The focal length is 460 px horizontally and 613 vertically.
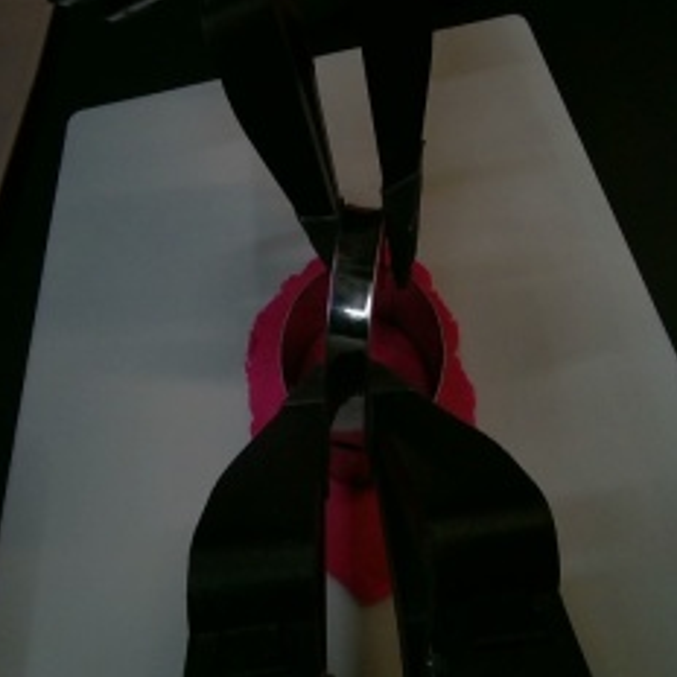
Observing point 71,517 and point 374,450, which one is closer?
point 374,450

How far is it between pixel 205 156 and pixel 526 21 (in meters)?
0.171

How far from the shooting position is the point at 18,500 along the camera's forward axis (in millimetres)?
164

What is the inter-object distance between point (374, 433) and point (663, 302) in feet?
0.449

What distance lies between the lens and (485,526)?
0.073 metres

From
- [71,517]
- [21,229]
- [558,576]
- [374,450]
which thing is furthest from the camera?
[21,229]

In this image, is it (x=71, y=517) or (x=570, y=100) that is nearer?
(x=71, y=517)

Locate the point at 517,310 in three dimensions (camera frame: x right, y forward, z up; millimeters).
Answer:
(71, 178, 8)

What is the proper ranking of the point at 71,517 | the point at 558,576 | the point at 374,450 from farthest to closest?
1. the point at 71,517
2. the point at 374,450
3. the point at 558,576

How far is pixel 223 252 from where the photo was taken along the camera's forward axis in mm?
193

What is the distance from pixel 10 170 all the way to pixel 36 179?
0.014 meters

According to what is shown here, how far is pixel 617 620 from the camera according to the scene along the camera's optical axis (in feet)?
0.466

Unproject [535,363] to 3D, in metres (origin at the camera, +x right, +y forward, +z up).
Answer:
(0.074, 0.171, -0.007)

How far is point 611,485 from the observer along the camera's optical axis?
155 millimetres

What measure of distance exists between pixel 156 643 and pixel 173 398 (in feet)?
0.206

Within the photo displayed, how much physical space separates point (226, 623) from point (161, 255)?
0.488 ft

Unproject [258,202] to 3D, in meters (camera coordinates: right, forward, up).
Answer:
(-0.035, 0.201, 0.045)

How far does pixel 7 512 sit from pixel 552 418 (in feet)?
0.649

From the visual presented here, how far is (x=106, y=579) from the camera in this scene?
15.3cm

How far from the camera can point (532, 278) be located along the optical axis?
0.599 feet

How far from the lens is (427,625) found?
10.1cm

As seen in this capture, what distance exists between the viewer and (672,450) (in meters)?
0.158

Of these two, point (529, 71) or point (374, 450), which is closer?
point (374, 450)
